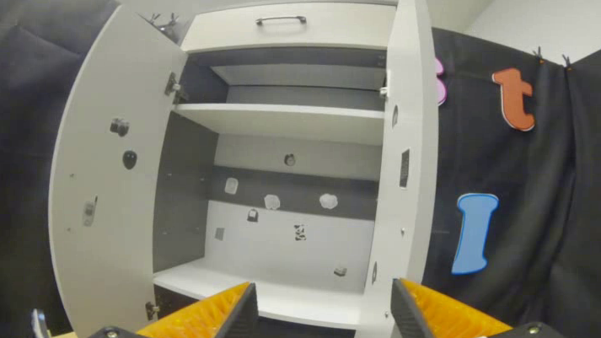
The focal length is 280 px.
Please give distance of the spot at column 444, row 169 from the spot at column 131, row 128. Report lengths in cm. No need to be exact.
Roughly 84cm

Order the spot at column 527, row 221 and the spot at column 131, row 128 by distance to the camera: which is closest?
The spot at column 131, row 128

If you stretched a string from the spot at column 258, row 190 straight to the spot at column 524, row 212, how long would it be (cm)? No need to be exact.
Roughly 91cm

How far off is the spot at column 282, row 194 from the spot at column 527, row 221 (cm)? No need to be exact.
Roughly 86cm

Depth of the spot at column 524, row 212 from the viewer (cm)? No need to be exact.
Roughly 70cm

